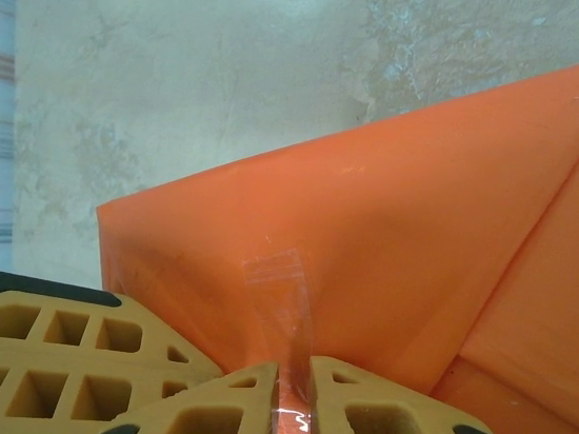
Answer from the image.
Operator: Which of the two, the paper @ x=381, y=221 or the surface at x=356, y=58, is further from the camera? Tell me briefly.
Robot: My answer is the surface at x=356, y=58.
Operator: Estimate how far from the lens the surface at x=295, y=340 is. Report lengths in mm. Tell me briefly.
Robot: 94 mm.
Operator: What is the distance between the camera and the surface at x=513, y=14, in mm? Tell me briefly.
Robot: About 205 mm from the camera.
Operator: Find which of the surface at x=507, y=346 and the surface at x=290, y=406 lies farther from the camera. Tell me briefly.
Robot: The surface at x=290, y=406, by depth.
